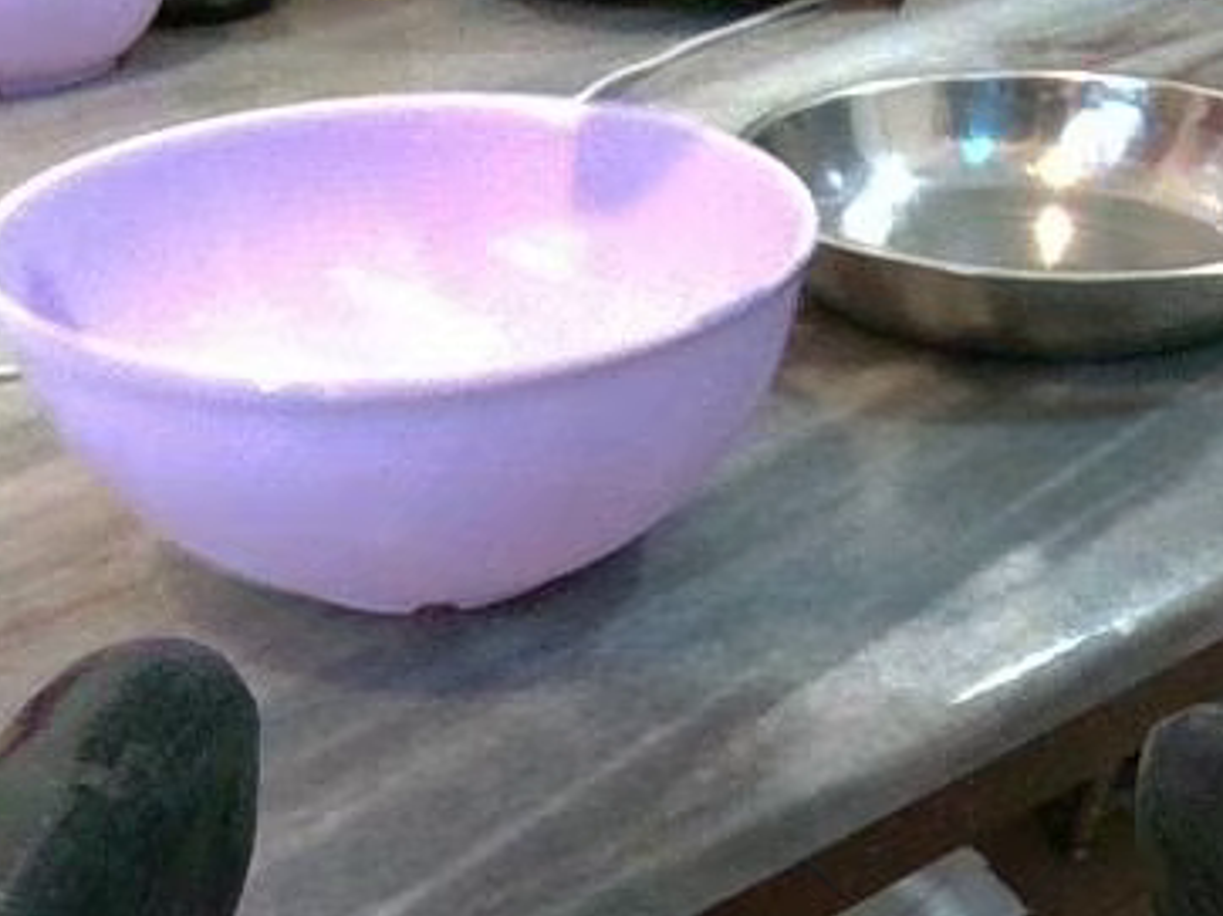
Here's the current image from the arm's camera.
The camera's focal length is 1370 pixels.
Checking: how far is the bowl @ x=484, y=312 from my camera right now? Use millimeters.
303 mm
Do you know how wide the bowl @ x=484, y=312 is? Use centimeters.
12.0 cm
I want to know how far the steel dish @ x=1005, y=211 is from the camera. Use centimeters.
37.2 cm
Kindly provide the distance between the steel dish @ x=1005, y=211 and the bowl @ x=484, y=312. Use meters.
0.159 m
